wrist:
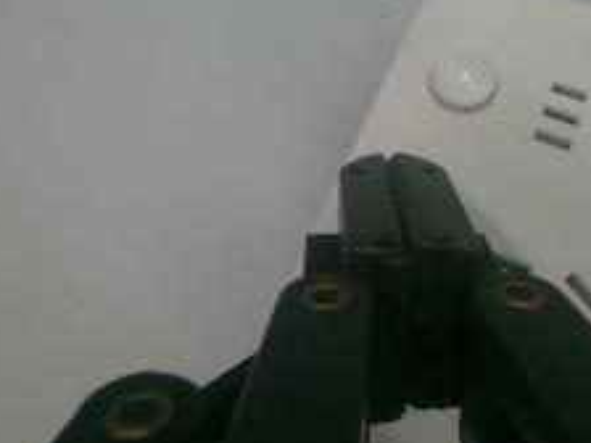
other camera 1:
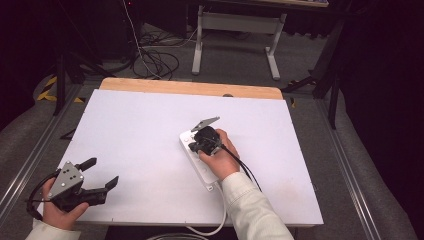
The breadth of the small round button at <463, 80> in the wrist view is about 0.6 in.
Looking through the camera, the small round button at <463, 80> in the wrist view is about 5.0 in away.
